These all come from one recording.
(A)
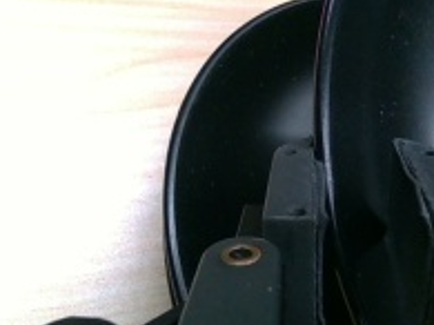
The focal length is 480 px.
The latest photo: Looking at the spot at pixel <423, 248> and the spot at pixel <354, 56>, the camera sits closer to the spot at pixel <423, 248>.
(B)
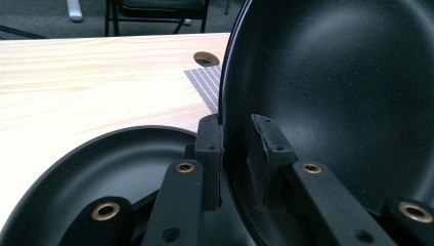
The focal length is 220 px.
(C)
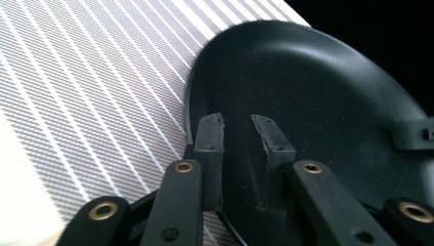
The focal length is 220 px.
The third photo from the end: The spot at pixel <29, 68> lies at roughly 7 in from the camera.
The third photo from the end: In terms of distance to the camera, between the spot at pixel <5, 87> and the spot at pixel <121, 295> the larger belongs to the spot at pixel <5, 87>.
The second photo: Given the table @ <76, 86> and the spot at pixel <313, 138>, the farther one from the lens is the table @ <76, 86>.
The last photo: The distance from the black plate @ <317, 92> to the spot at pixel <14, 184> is 9 in.
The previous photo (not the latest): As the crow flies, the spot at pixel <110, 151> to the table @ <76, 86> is 5 in.
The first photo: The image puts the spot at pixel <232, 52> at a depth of 7 in.
